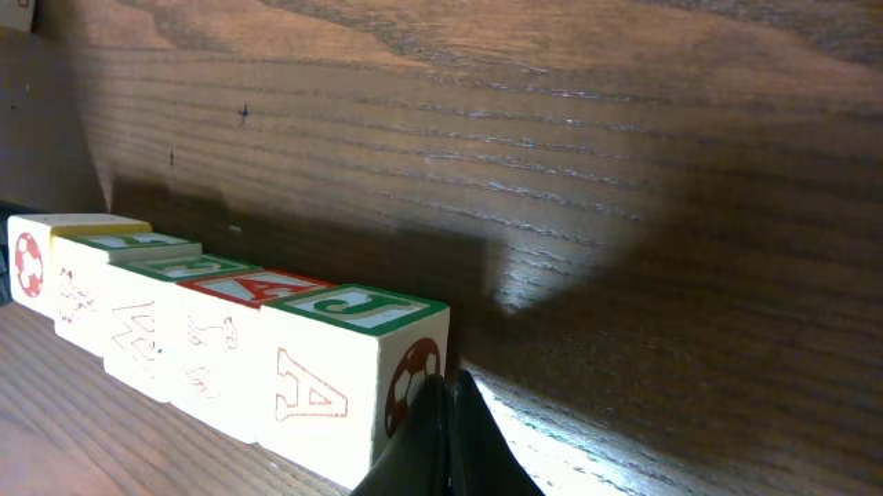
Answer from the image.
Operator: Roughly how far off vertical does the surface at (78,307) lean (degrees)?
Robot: Around 87 degrees.
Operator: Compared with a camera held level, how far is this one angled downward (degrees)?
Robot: Around 63 degrees.
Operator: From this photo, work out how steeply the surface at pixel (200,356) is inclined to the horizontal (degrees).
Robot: Around 1 degree.
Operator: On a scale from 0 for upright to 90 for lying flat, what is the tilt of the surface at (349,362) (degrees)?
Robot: Around 86 degrees.
